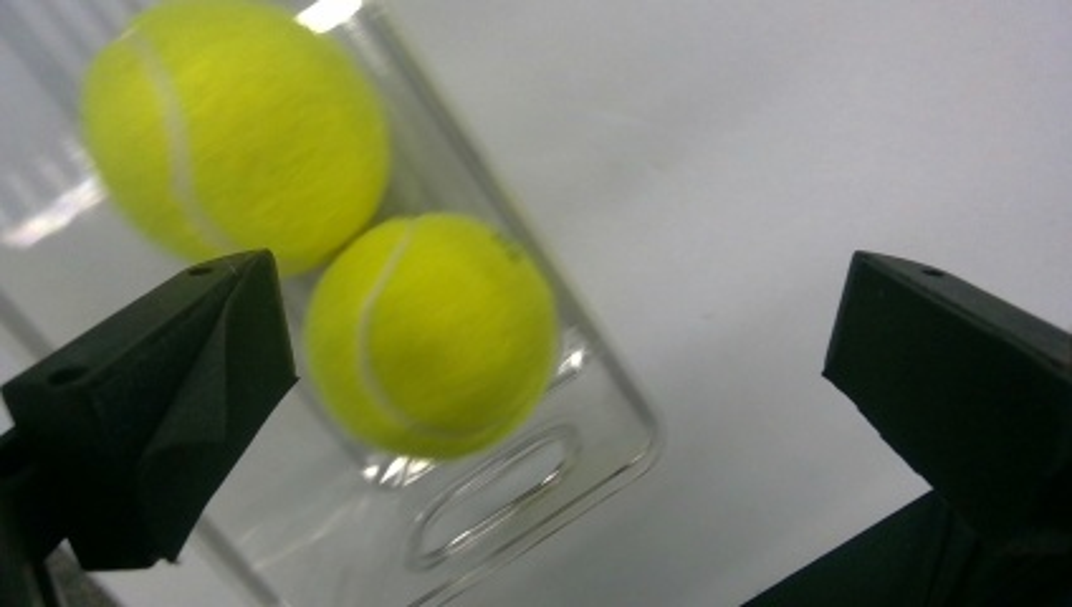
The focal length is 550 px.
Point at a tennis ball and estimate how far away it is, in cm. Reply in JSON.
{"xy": [431, 322], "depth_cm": 13.0}
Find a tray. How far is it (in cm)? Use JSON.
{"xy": [340, 524], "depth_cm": 19.6}
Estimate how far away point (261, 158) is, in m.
0.13
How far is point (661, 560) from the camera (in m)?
0.21
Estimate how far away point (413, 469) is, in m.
0.19
